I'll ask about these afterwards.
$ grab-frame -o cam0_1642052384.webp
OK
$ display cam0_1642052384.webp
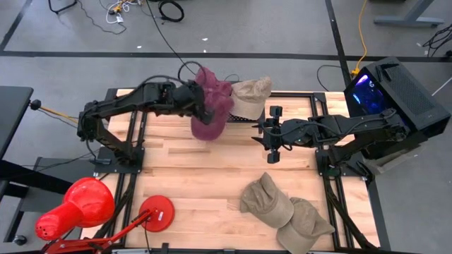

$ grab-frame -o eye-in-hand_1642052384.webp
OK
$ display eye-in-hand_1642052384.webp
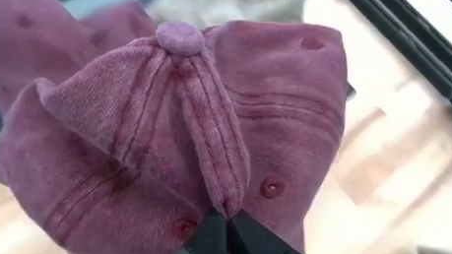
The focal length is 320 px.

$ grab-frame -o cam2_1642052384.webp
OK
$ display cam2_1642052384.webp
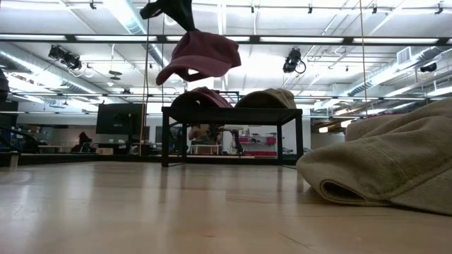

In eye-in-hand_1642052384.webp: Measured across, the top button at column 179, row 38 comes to 0.016m.
